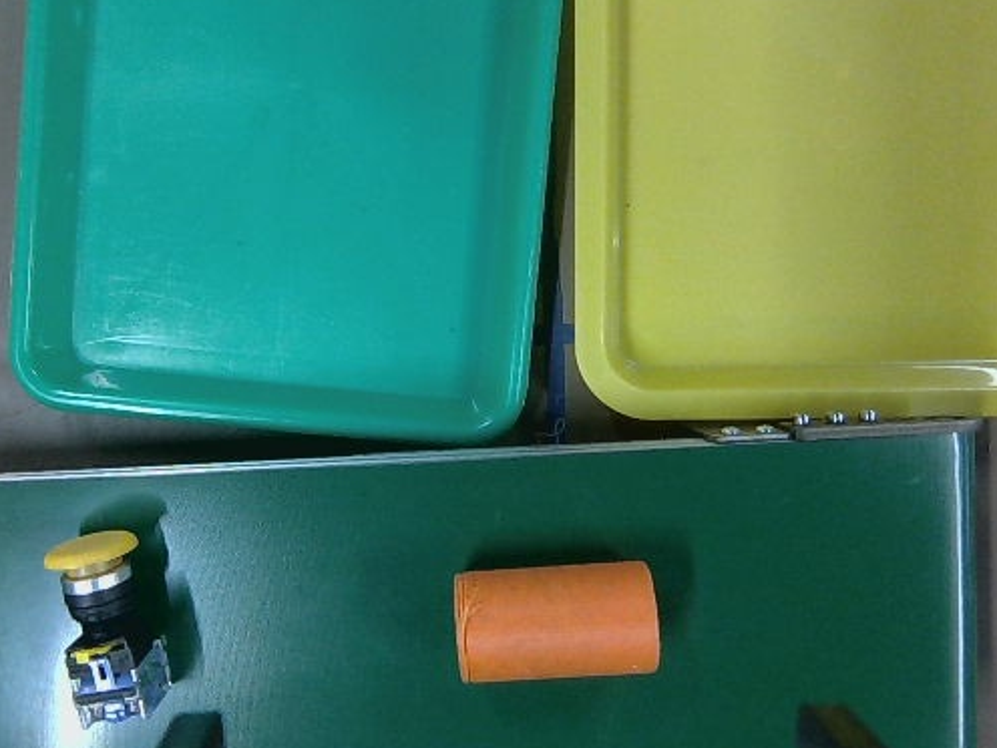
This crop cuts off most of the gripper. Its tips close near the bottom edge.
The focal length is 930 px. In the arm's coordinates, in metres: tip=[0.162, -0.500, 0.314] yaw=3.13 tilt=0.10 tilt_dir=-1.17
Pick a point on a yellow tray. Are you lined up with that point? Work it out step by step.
Yellow tray: at (821, 105)
Where the gripper would land: (487, 513)
Gap right in the image ≈ 0.166 m
Gap up in the image ≈ 0.187 m
Image right, in the arm's axes = (cos(yaw), sin(yaw)) = (cos(3.13), sin(3.13)) = (-1.000, 0.012)
Image up, in the arm's axes = (-sin(yaw), cos(yaw)) = (-0.012, -1.000)
Move = gap right × image right + gap up × image up = 0.166 × (-1.000, 0.012) + 0.187 × (-0.012, -1.000) = (-0.168, -0.185) m
Target = tip + move = (0.162, -0.500) + (-0.168, -0.185) = (-0.006, -0.685) m
Distance to move = √((-0.168)² + (-0.185)²) = 0.250 m
Lined up (within 0.02 m)? 0.250 ≥ 0.02, so no
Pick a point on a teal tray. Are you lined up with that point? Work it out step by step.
Teal tray: at (290, 105)
Where the gripper would land: (487, 513)
Gap right in the image ≈ -0.093 m
Gap up in the image ≈ 0.196 m
Image right, in the arm's axes = (cos(yaw), sin(yaw)) = (cos(3.13), sin(3.13)) = (-1.000, 0.012)
Image up, in the arm's axes = (-sin(yaw), cos(yaw)) = (-0.012, -1.000)
Move = gap right × image right + gap up × image up = -0.093 × (-1.000, 0.012) + 0.196 × (-0.012, -1.000) = (0.091, -0.197) m
Target = tip + move = (0.162, -0.500) + (0.091, -0.197) = (0.253, -0.697) m
Distance to move = √(0.091² + (-0.197)²) = 0.217 m
Lined up (within 0.02 m)? 0.217 ≥ 0.02, so no
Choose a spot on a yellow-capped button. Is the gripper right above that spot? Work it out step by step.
Yellow-capped button: at (93, 551)
Where the gripper would land: (487, 513)
Gap right in the image ≈ -0.169 m
Gap up in the image ≈ -0.011 m
Image right, in the arm's axes = (cos(yaw), sin(yaw)) = (cos(3.13), sin(3.13)) = (-1.000, 0.012)
Image up, in the arm's axes = (-sin(yaw), cos(yaw)) = (-0.012, -1.000)
Move = gap right × image right + gap up × image up = -0.169 × (-1.000, 0.012) + (-0.011) × (-0.012, -1.000) = (0.169, 0.009) m
Target = tip + move = (0.162, -0.500) + (0.169, 0.009) = (0.331, -0.491) m
Distance to move = √(0.169² + 0.009²) = 0.169 m
Lined up (within 0.02 m)? 0.169 ≥ 0.02, so no
